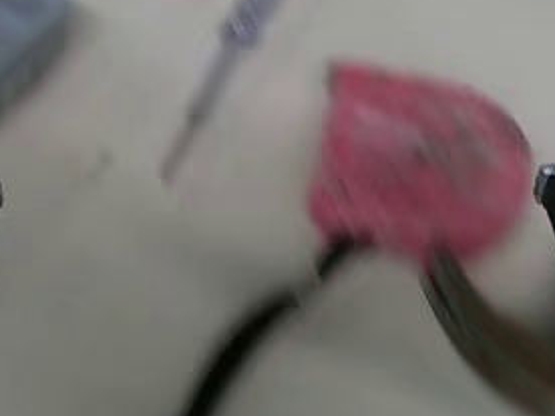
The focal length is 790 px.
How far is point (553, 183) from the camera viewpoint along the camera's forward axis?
0.103m

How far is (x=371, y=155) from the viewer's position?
0.709ft

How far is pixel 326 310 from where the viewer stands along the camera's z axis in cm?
19.4

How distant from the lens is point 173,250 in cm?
20.2

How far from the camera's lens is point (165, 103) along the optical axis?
0.231 m

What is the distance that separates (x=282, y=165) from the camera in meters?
0.219

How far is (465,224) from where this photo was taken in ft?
0.676

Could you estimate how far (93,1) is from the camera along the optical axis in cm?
25.4

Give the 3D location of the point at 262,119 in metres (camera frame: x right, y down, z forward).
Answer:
(-0.005, -0.026, 0.229)

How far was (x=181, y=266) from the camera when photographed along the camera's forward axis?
0.199 m
